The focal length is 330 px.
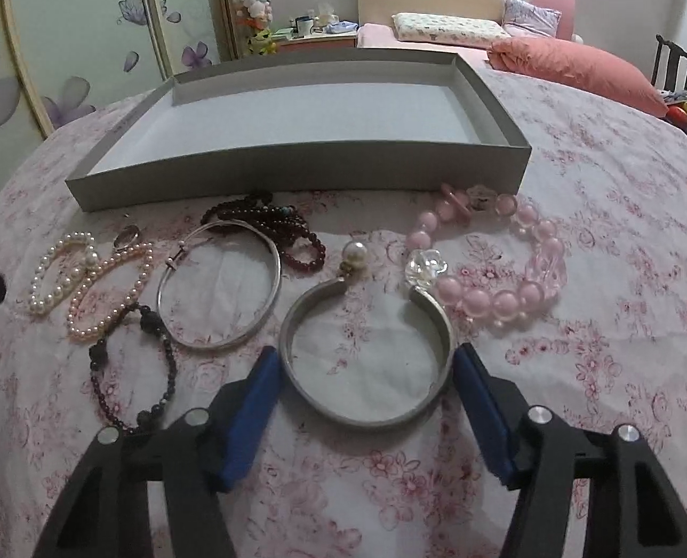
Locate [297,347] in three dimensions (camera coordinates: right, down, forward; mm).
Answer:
(-19, 28, 131)

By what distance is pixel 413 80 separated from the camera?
28.6 centimetres

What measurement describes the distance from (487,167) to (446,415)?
5.14 inches

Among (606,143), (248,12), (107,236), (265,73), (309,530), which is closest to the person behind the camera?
(309,530)

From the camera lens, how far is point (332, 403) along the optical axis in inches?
4.58

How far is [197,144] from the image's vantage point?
239 millimetres

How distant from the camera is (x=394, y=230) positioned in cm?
16.6

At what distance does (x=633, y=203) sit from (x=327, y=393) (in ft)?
0.830

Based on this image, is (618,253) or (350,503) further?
(618,253)

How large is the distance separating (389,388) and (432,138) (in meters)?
0.180

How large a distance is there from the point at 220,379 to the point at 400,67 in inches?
12.77

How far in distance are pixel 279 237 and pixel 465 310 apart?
0.095 m

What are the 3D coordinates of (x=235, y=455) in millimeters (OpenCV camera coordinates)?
(-28, 45, 72)

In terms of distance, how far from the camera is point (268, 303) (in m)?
0.142

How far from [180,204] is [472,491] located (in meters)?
0.222

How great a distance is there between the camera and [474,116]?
229mm

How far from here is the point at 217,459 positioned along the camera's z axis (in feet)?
0.222

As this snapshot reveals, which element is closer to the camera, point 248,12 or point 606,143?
point 606,143

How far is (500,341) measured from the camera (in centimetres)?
12.5

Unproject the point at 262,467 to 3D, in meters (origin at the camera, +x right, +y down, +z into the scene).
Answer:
(-0.030, 0.068, 0.103)

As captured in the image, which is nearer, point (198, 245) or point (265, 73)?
point (198, 245)

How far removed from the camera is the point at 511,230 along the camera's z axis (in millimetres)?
160

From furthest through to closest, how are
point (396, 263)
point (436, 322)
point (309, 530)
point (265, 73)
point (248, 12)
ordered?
point (248, 12) > point (265, 73) > point (396, 263) > point (436, 322) > point (309, 530)
